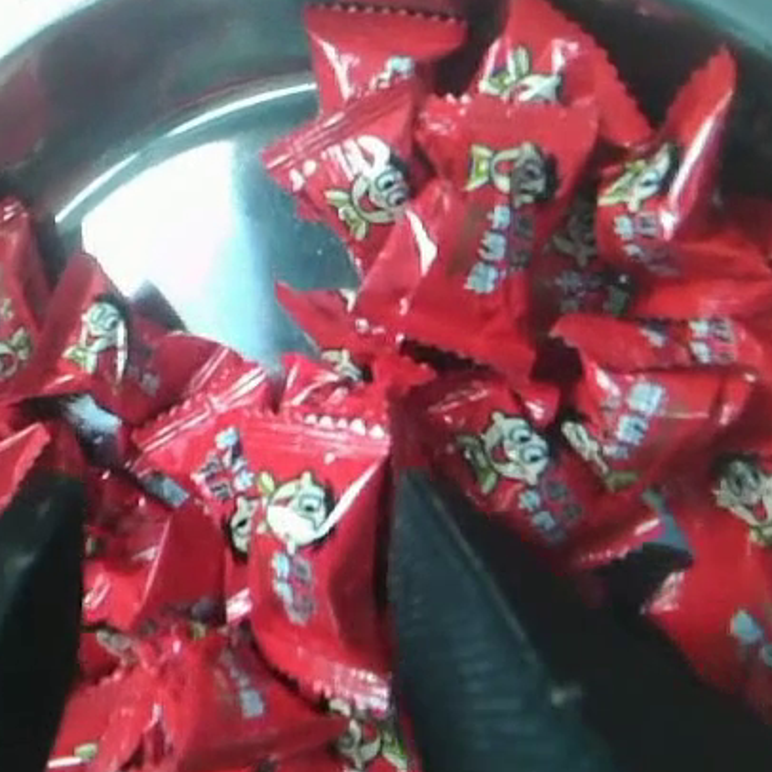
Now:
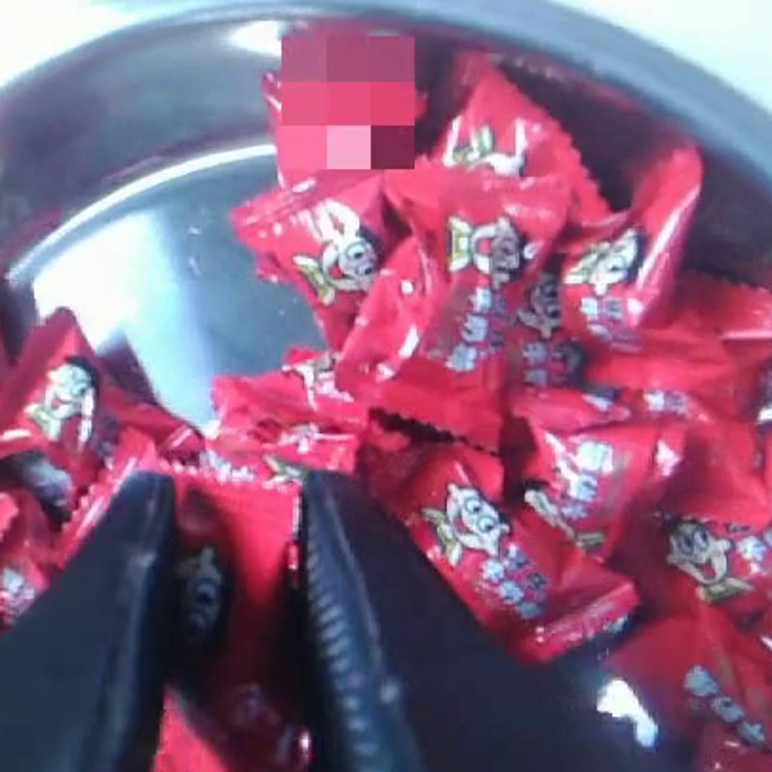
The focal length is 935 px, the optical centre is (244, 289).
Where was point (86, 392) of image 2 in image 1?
[117, 324]
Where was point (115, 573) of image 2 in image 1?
on the gripper
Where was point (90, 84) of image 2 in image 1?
[134, 25]
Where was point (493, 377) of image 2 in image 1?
[518, 300]
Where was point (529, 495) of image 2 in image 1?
[566, 427]
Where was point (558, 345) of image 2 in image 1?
[595, 273]
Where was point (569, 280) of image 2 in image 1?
[603, 202]
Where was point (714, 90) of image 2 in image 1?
out of view
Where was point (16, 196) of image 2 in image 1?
[64, 138]
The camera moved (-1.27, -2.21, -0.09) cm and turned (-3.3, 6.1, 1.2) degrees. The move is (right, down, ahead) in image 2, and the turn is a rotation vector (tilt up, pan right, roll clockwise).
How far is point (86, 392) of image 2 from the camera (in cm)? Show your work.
In image 1: (117, 324)
Lens distortion: small
Without the rotation = (117, 324) rotated by (3.3, -6.1, -1.2) degrees = (14, 274)
Parallax in y = 274 - 392 = -118 px
Pixels from centre = 274 - 289 = -15 px
Depth = (focal length × move down - pixels from centre × move ahead) / parallax = (935 × (-2.21) - (-15) × (-0.09)) / (-118) = (-2066.35 - 1.35) / (-118) = -2067.7 / (-118) = 17.5 cm
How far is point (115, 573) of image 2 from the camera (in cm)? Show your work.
In image 1: it moves with the camera, so can't triangulate
Depth ≈ 7.4 cm
